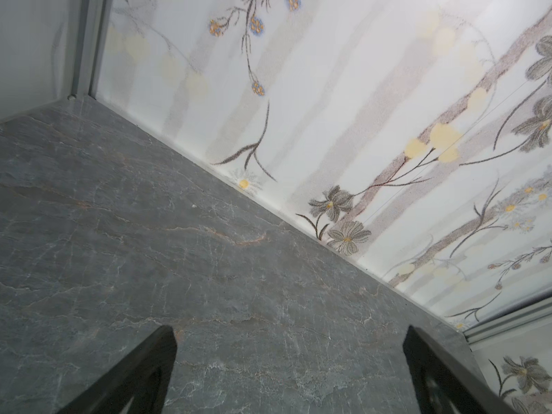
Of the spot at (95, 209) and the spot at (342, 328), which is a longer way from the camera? The spot at (342, 328)
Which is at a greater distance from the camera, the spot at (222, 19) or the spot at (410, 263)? The spot at (410, 263)
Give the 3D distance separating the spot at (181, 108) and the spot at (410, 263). Around 645 mm
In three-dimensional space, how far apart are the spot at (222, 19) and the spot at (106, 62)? Around 211 mm
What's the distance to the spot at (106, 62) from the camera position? Around 406 mm
